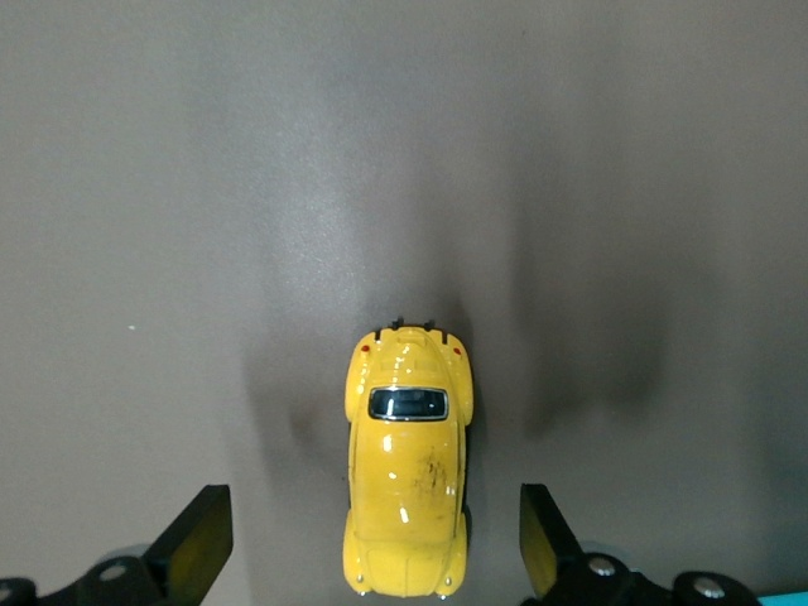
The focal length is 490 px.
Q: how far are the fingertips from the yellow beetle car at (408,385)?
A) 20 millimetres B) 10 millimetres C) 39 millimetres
C
